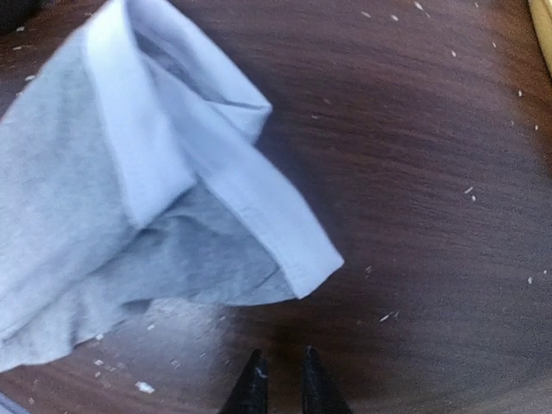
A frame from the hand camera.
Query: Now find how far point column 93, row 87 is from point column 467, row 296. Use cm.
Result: 16.1 cm
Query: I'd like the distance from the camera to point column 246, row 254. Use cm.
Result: 9.1 cm
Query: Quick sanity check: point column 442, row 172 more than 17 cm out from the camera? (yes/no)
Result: No
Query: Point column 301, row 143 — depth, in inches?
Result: 4.0 in
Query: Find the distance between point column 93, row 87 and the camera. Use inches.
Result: 3.1 in
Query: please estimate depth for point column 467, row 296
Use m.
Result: 0.101 m
